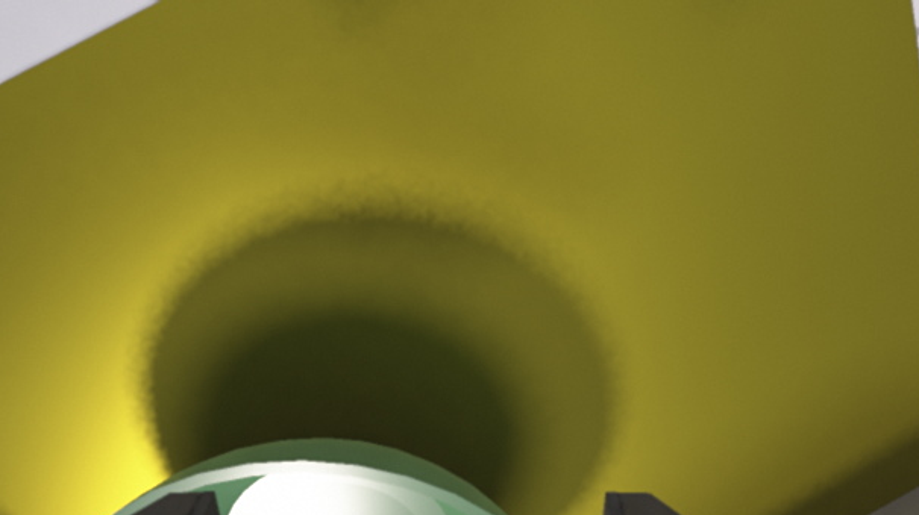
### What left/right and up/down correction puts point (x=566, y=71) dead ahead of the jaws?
0.029 meters to the right; 0.057 meters up.

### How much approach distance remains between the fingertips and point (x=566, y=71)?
~0.063 meters.

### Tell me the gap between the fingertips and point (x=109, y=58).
~0.105 meters.

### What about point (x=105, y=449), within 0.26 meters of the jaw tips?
Yes.

